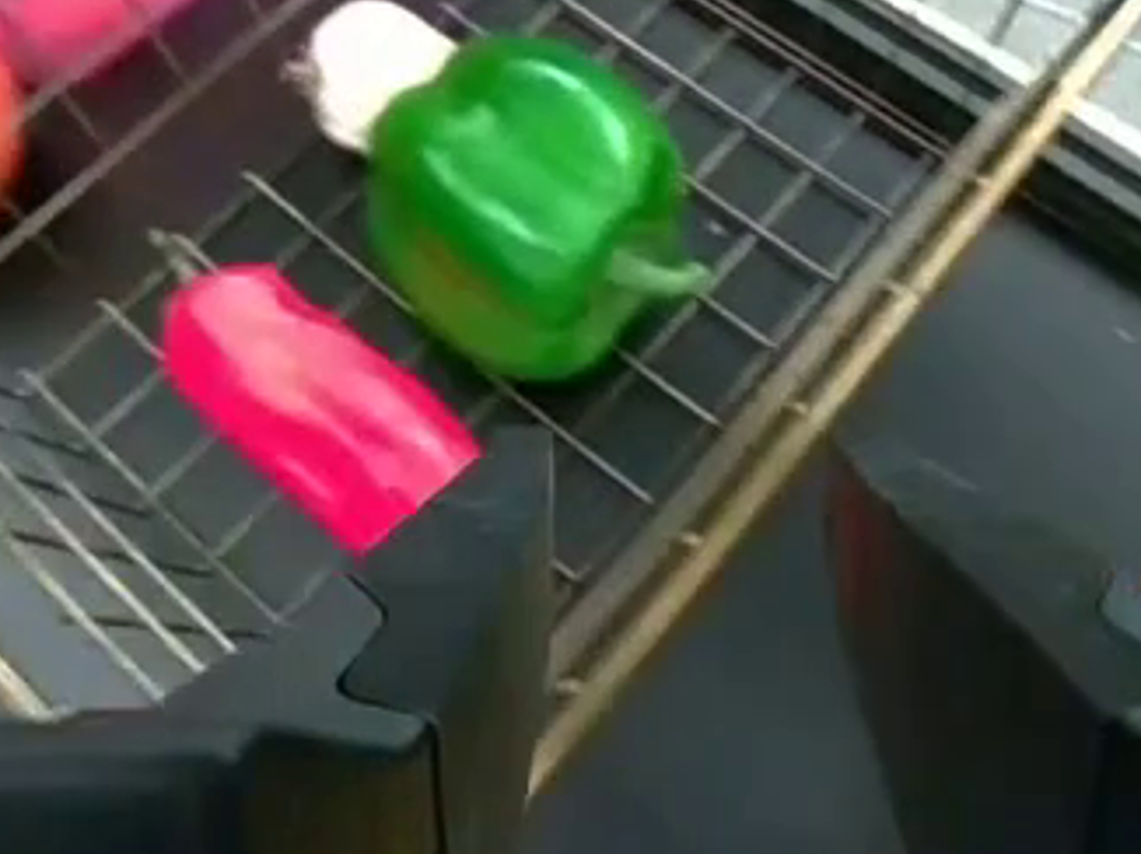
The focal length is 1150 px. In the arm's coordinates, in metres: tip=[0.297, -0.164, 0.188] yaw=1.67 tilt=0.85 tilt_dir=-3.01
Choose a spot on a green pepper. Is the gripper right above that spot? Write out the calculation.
Green pepper: at (516, 201)
Spot straight below the gripper: (679, 745)
Gap right in the image ≈ -0.036 m
Gap up in the image ≈ 0.110 m
Image right, in the arm's axes = (cos(yaw), sin(yaw)) = (cos(1.67), sin(1.67)) = (-0.099, 0.995)
Image up, in the arm's axes = (-sin(yaw), cos(yaw)) = (-0.995, -0.099)
Move = gap right * image right + gap up * image up = -0.036 * (-0.099, 0.995) + 0.110 * (-0.995, -0.099) = (-0.106, -0.047) m
New position = tip + move = (0.297, -0.164) + (-0.106, -0.047) = (0.191, -0.211) m
Distance to move = sqrt((-0.106)^2 + (-0.047)^2) = 0.116 m
Lined up (within 0.02 m)? 0.116 >= 0.02, so no
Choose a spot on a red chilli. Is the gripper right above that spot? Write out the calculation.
Red chilli: at (316, 404)
Spot straight below the gripper: (679, 745)
Gap right in the image ≈ -0.089 m
Gap up in the image ≈ 0.076 m
Image right, in the arm's axes = (cos(yaw), sin(yaw)) = (cos(1.67), sin(1.67)) = (-0.099, 0.995)
Image up, in the arm's axes = (-sin(yaw), cos(yaw)) = (-0.995, -0.099)
Move = gap right * image right + gap up * image up = -0.089 * (-0.099, 0.995) + 0.076 * (-0.995, -0.099) = (-0.067, -0.096) m
New position = tip + move = (0.297, -0.164) + (-0.067, -0.096) = (0.230, -0.260) m
Distance to move = sqrt((-0.067)^2 + (-0.096)^2) = 0.117 m
Lined up (within 0.02 m)? 0.117 >= 0.02, so no
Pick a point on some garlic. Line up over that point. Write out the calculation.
Garlic: at (369, 54)
Spot straight below the gripper: (679, 745)
Gap right in the image ≈ -0.083 m
Gap up in the image ≈ 0.177 m
Image right, in the arm's axes = (cos(yaw), sin(yaw)) = (cos(1.67), sin(1.67)) = (-0.099, 0.995)
Image up, in the arm's axes = (-sin(yaw), cos(yaw)) = (-0.995, -0.099)
Move = gap right * image right + gap up * image up = -0.083 * (-0.099, 0.995) + 0.177 * (-0.995, -0.099) = (-0.168, -0.100) m
New position = tip + move = (0.297, -0.164) + (-0.168, -0.100) = (0.129, -0.264) m
Distance to move = sqrt((-0.168)^2 + (-0.100)^2) = 0.196 m
Lined up to begin with (within 0.02 m)? 0.196 >= 0.02, so no
